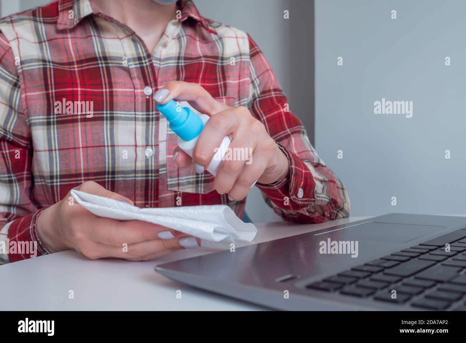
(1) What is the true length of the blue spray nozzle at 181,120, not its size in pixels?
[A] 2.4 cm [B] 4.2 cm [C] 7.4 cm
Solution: B
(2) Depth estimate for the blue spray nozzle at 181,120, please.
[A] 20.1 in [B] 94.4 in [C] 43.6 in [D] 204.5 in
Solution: A
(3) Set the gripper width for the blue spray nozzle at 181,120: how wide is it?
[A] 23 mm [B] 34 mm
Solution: A
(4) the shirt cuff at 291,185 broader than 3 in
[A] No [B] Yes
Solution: A
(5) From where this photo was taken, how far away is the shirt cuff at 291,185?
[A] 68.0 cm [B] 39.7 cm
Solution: A
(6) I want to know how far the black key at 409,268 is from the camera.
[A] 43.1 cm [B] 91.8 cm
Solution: A
